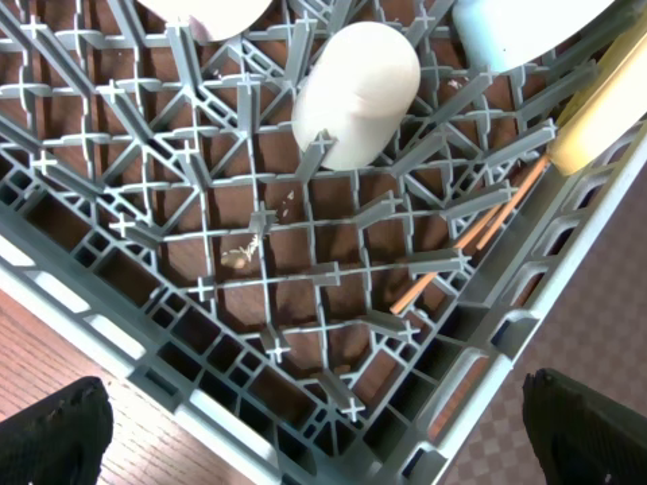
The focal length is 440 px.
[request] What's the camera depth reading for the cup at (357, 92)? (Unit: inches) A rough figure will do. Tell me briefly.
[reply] I'd estimate 9 inches.
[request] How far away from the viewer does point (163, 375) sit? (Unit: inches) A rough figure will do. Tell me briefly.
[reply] It's about 9 inches away.
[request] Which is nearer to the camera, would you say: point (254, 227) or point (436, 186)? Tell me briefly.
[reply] point (254, 227)
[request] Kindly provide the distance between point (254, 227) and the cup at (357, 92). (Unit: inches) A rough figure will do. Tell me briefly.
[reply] About 5 inches apart.
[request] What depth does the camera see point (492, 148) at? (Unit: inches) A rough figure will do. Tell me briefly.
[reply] Roughly 14 inches.
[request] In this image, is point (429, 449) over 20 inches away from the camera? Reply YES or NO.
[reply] NO
